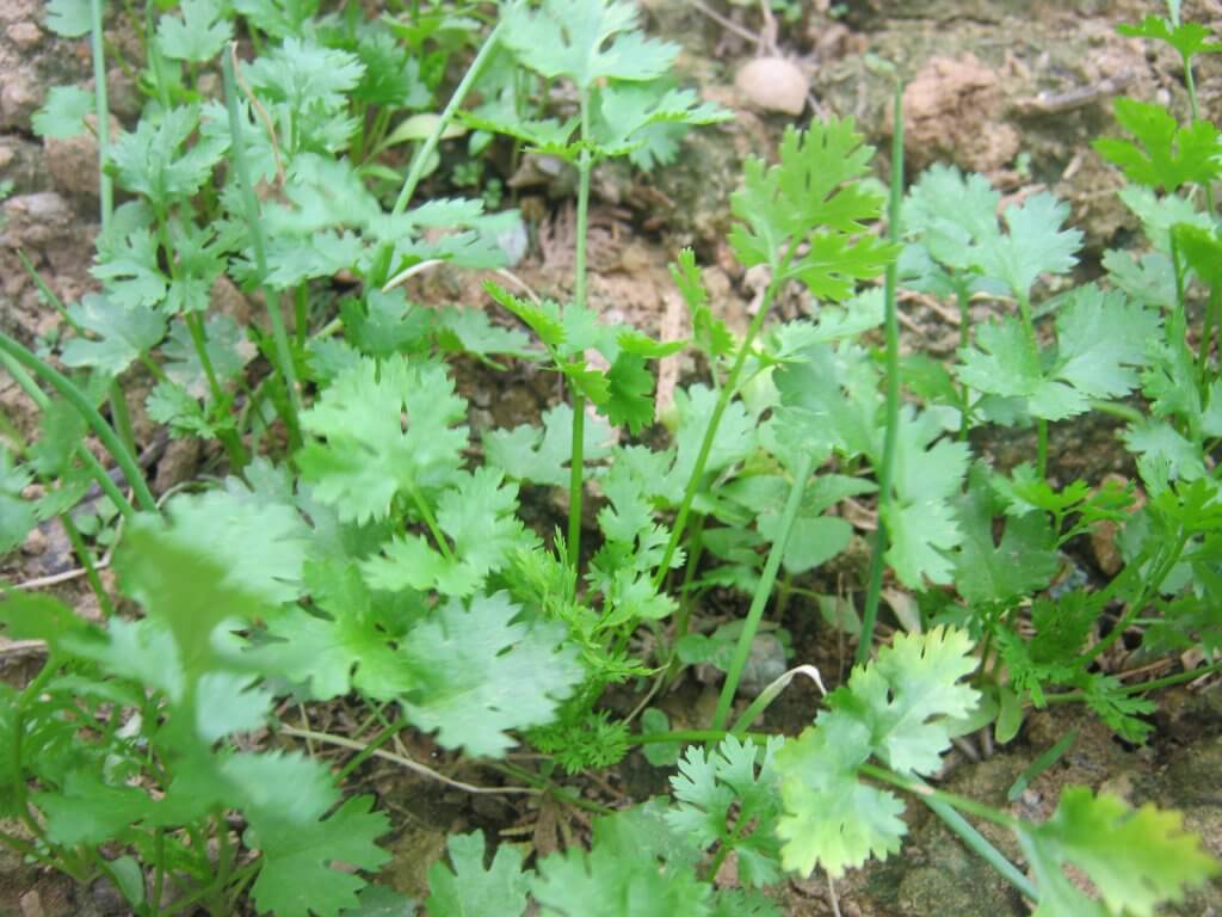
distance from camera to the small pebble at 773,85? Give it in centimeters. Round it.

40

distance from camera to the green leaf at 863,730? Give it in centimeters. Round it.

28

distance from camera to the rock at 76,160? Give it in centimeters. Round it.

37

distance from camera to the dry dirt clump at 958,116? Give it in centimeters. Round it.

39

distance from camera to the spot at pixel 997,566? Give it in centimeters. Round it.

31

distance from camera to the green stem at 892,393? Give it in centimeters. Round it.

30

